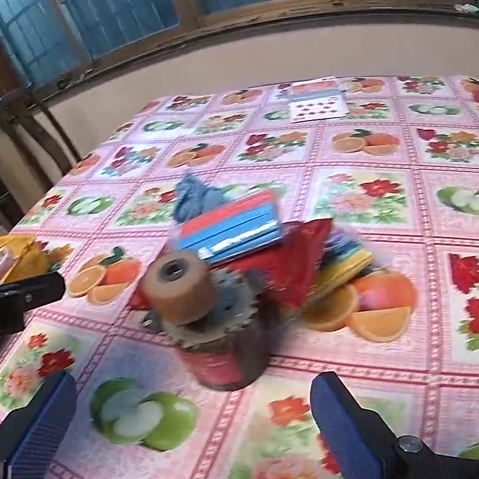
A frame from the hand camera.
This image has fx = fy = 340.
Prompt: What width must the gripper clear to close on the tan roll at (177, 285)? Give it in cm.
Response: 3.1

